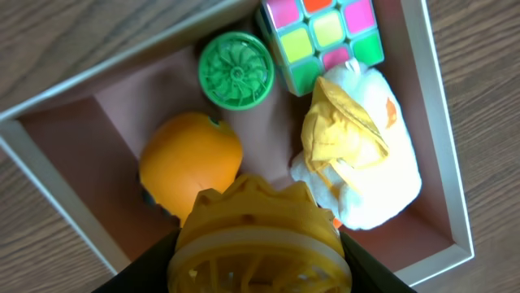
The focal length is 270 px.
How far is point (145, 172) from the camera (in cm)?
15.9
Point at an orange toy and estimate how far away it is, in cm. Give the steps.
Pixel: (192, 153)
Edge pixels: (150, 193), (230, 128)
Apparent size = sqrt((230 - 150)^2 + (193 - 128)^2) = 103 px
Actual size ≈ 6.5 cm
Depth = focal length * actual size / apparent size = 270 * 6.5 / 103 = 17.0 cm
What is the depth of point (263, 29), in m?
0.164
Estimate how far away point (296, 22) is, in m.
0.139
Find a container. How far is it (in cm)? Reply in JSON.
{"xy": [76, 131], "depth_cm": 15.6}
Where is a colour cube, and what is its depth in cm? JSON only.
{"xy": [318, 32], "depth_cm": 14.2}
